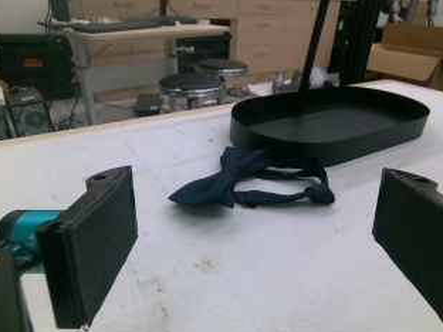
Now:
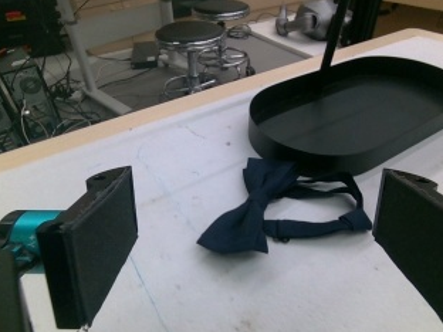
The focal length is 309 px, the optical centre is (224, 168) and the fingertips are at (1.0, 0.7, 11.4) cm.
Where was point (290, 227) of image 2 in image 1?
[258, 196]
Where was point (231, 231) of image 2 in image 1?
[201, 191]
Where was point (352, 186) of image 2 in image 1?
[319, 169]
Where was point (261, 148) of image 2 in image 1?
[239, 140]
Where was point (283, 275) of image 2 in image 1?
[246, 231]
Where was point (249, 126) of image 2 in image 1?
[230, 128]
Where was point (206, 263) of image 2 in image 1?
[175, 218]
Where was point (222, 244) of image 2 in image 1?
[191, 199]
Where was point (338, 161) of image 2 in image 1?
[309, 149]
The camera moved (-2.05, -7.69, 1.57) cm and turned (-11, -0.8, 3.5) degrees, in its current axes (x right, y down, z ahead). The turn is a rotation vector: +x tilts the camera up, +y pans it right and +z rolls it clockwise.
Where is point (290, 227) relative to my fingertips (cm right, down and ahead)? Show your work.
Same point in image 1: (258, 196)
Lens distortion: small
Corrected for the turn = (258, 196) rotated by (11, 0.8, -3.5) degrees = (262, 134)
Parallax in y = 134 - 227 = -93 px
Pixels from centre = 134 - 168 = -34 px
Depth = (focal length × move down - pixels from centre × move ahead) / parallax = (309 × (-7.69) - (-34) × 1.57) / (-93) = (-2376.21 - (-53.38)) / (-93) = -2322.83 / (-93) = 25.0 cm
Right of the camera = (x - centre x) × depth / focal length = (290 - 224) × 25.0 / 309 = 5.3 cm
Down from the camera = (y - centre y) × depth / focal length = (227 - 168) × 25.0 / 309 = 4.8 cm
Offset = (right, down, depth) - fingertips = (5.3, 4.8, 25.0) - (1.0, 0.7, 11.4) = (4.3, 4.1, 13.6) cm
Between the fingers? no
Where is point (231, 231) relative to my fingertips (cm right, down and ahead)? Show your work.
Same point in image 1: (201, 191)
Lens distortion: small
Corrected for the turn = (201, 191) rotated by (11, 0.8, -3.5) degrees = (205, 133)
Parallax in y = 133 - 231 = -98 px
Pixels from centre = 133 - 168 = -35 px
Depth = (focal length × move down - pixels from centre × move ahead) / parallax = (309 × (-7.69) - (-35) × 1.57) / (-98) = (-2376.21 - (-54.95)) / (-98) = -2321.26 / (-98) = 23.7 cm
Right of the camera = (x - centre x) × depth / focal length = (231 - 224) × 23.7 / 309 = 0.5 cm
Down from the camera = (y - centre y) × depth / focal length = (231 - 168) × 23.7 / 309 = 4.8 cm
Offset = (right, down, depth) - fingertips = (0.5, 4.8, 23.7) - (1.0, 0.7, 11.4) = (-0.5, 4.1, 12.3) cm
Between the fingers? no
